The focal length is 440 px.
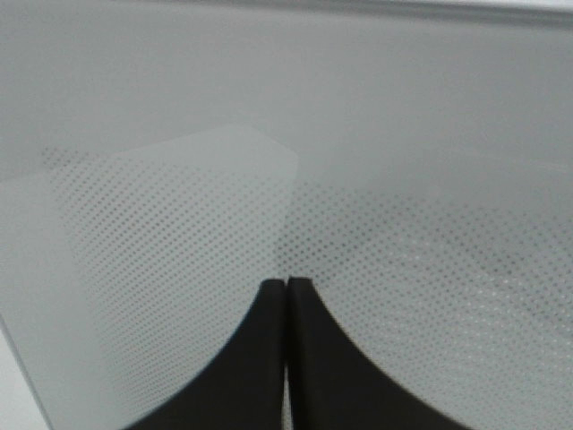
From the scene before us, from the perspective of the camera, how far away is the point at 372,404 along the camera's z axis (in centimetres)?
6.5

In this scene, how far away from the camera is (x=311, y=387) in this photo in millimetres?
70

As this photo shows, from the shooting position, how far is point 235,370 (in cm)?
7.6

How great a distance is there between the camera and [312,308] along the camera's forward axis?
98 mm

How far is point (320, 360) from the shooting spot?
0.257 feet

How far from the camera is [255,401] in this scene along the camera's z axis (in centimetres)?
6.5

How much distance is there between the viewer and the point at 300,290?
107 millimetres

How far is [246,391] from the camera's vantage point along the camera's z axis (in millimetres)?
69

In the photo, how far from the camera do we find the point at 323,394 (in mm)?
67
